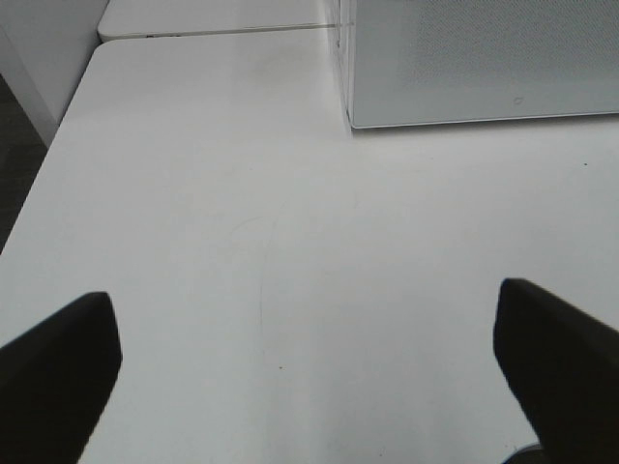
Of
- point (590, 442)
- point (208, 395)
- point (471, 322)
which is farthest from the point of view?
point (471, 322)

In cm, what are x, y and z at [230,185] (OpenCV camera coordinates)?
(-8.1, -2.7, 50.4)

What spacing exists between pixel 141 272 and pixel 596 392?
1.344 feet

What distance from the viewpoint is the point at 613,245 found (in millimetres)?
430

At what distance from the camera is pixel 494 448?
13.01 inches

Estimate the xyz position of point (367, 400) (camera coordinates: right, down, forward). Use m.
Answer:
(0.044, 0.141, 0.355)

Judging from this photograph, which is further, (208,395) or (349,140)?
(349,140)

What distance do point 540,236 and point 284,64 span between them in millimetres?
385

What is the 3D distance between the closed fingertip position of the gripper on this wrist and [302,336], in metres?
0.279

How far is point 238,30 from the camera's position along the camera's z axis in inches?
27.68

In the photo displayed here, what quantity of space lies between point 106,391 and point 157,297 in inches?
12.61

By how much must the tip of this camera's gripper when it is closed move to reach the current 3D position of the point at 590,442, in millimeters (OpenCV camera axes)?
(51, 10, -34)

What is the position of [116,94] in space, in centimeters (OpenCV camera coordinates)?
(-24.6, -15.0, 61.8)

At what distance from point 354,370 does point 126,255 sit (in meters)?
0.238

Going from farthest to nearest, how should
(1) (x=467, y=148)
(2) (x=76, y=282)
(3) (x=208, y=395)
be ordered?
(1) (x=467, y=148), (2) (x=76, y=282), (3) (x=208, y=395)

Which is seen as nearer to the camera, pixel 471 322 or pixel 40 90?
pixel 471 322

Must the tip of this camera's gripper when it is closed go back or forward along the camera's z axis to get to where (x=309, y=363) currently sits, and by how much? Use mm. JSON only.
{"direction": "forward", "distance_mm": 255}

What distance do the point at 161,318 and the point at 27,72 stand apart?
0.323 m

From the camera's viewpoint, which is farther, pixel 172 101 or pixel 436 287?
pixel 172 101

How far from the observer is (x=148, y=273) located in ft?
1.439

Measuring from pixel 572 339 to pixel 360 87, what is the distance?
0.418 meters

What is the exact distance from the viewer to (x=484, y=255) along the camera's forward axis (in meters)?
0.431

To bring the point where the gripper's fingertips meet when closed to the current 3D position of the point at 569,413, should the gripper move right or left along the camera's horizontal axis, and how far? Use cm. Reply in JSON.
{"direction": "right", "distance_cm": 5.1}

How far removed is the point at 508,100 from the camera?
50.6cm

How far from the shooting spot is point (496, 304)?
15.70 inches

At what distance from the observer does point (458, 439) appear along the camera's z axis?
0.335 metres

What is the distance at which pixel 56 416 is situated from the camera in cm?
9.4
